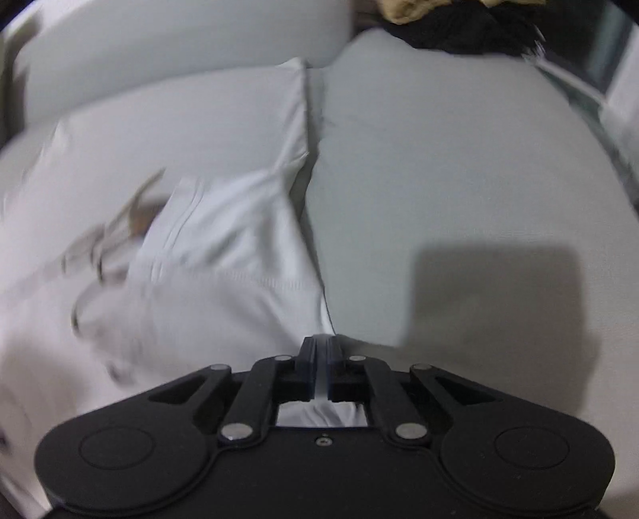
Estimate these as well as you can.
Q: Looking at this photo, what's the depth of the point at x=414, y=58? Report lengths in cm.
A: approx. 24cm
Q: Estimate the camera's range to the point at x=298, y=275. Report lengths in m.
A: approx. 0.16m
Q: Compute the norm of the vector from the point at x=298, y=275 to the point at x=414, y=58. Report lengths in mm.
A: approx. 265mm
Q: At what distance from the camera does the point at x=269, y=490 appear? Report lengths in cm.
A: approx. 4cm
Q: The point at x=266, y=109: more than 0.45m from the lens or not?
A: no
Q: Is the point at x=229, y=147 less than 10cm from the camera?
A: no
